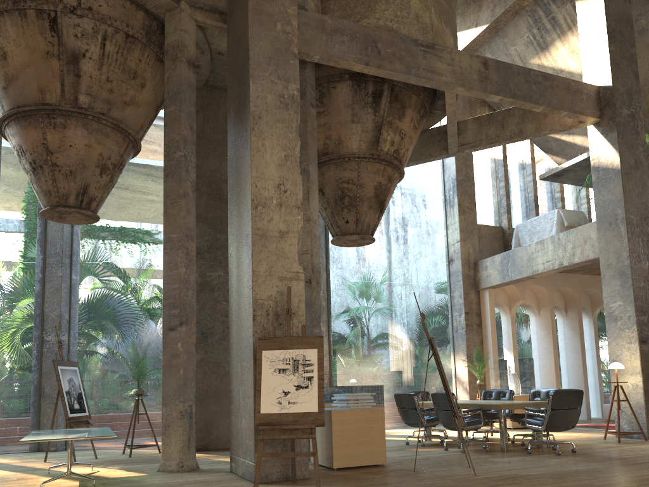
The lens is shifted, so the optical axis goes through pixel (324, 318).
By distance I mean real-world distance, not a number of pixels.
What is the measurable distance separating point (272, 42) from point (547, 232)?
27.4 ft

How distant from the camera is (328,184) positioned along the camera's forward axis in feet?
31.9

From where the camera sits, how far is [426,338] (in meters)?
54.8

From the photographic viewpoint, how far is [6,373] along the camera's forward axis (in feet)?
127

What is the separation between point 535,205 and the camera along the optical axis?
14.9 meters

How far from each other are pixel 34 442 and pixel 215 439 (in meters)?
28.3

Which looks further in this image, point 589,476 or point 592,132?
point 592,132

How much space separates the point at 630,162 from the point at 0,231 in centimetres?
4165

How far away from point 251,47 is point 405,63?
116 inches

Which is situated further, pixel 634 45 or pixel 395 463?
pixel 634 45

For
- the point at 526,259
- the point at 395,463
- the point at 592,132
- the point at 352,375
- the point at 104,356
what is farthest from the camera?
the point at 352,375

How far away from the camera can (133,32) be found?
779 cm

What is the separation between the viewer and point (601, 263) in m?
10.1

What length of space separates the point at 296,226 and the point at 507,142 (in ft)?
21.0

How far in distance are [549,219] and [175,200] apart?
878cm

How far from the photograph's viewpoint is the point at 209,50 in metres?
8.82

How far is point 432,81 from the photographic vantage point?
8.69 metres

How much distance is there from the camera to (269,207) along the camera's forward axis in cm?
639

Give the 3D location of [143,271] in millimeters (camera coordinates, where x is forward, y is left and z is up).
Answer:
(45205, 14686, 3875)

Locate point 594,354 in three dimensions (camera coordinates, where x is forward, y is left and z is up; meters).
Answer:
(15.38, -7.46, -0.97)

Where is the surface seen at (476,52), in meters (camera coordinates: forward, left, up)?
(14.11, -3.86, 6.75)

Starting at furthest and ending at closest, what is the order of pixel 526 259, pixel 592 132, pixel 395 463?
pixel 526 259
pixel 592 132
pixel 395 463

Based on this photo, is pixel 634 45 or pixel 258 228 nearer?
pixel 258 228
